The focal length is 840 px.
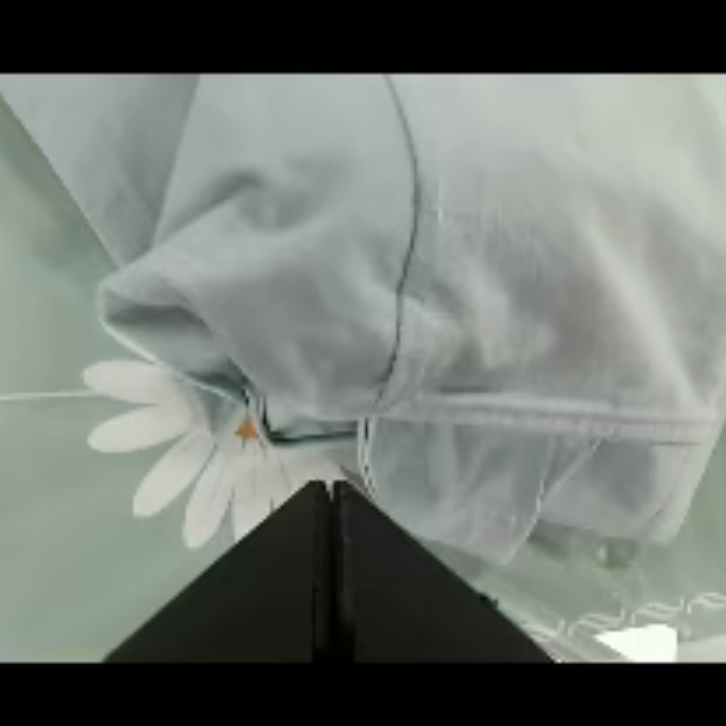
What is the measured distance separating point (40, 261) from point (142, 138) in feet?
0.176

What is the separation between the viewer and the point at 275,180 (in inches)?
8.26

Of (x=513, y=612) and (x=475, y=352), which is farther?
(x=513, y=612)

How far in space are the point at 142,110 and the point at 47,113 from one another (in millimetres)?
31

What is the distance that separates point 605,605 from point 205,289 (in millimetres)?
266

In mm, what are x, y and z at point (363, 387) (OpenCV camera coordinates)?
(0, 6, 219)

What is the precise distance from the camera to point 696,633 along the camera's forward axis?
0.408m

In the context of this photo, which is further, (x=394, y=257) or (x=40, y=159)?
(x=40, y=159)

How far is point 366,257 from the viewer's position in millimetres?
210

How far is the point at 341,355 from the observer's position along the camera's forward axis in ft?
0.697

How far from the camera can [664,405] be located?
26.6cm

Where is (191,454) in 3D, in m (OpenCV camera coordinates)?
(-0.061, 0.032, 0.297)

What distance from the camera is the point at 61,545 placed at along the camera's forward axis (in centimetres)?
28.0

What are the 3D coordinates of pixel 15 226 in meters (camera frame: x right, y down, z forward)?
(-0.111, -0.044, 0.268)

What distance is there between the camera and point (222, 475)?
30.3 centimetres

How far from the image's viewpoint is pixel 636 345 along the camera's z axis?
0.830 feet

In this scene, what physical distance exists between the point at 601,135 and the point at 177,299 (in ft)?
0.432

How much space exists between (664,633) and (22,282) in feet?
1.061

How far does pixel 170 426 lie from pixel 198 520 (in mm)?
36

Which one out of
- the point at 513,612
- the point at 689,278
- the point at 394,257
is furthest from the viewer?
the point at 513,612

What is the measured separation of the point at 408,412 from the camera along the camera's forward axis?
234mm

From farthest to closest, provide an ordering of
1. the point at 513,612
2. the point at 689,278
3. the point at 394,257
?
1. the point at 513,612
2. the point at 689,278
3. the point at 394,257

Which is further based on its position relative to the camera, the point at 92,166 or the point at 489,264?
the point at 92,166
